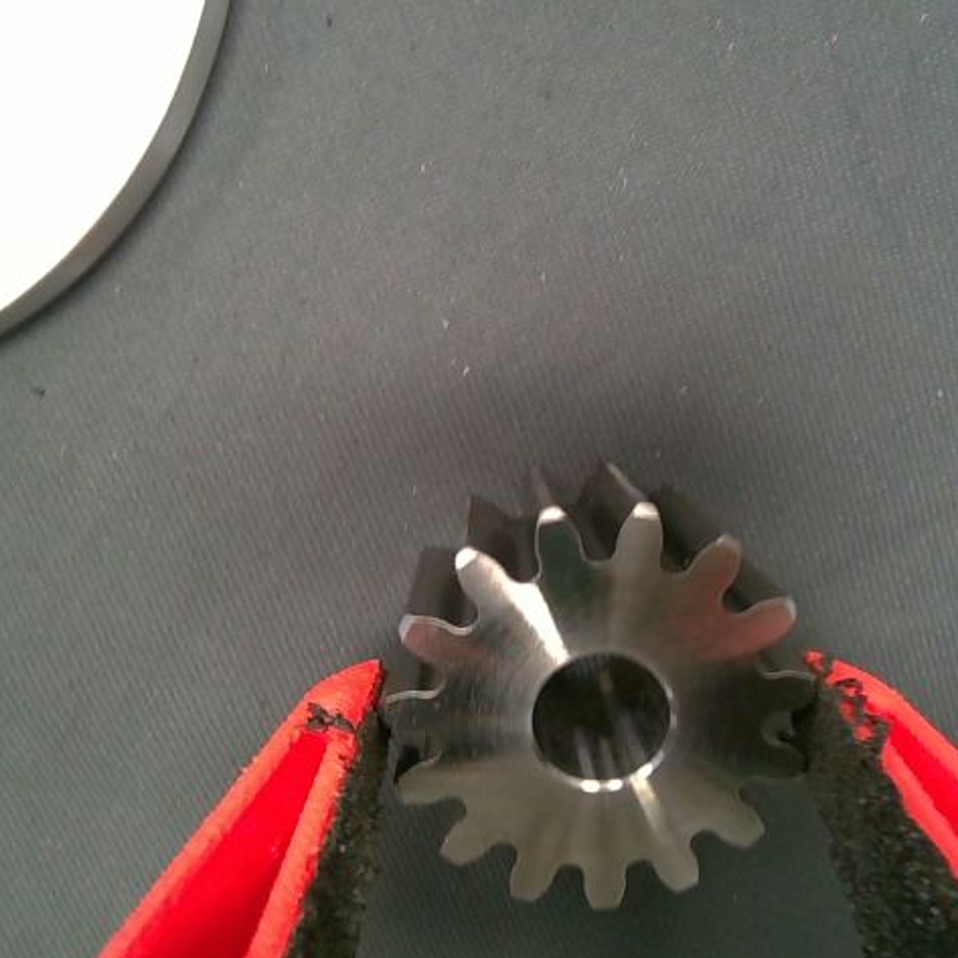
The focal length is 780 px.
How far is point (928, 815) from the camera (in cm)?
6.7
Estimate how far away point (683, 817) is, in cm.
8.6
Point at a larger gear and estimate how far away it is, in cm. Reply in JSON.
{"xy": [596, 709], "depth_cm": 8.7}
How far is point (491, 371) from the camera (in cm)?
11.2
